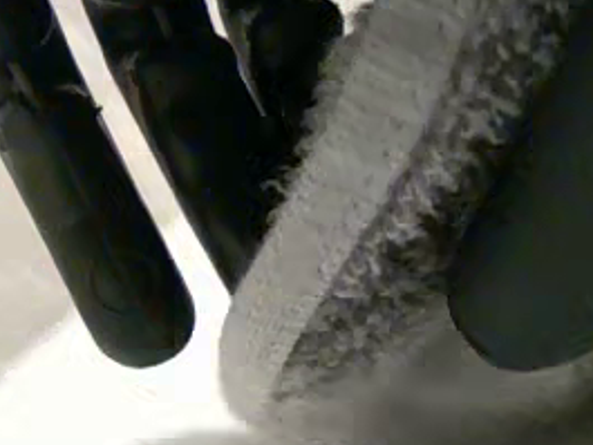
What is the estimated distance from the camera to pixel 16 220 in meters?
0.65

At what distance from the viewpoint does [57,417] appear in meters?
0.51

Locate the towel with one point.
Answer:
[410,155]

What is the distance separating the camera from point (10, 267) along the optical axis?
636 mm

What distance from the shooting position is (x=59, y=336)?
2.039 ft
